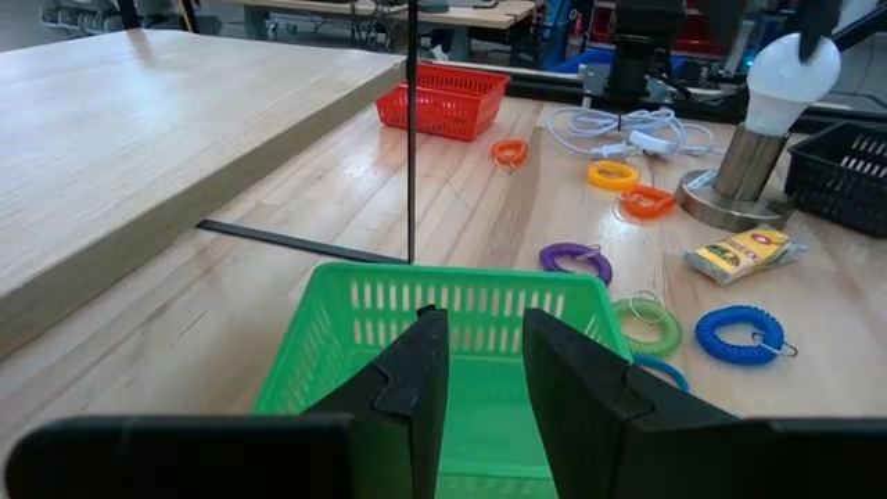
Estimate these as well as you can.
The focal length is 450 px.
Question: Is the yellow printed packet located at (756,250) neither right of the centre nor in the exact middle of the photo?
Answer: no

Question: Would you need to subtract from the blue coil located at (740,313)'s x-coordinate to reach the centre's x?
Answer: yes

Question: Coming at the blue coil from the side opposite the gripper: is that from the right or left in the image?
Answer: right

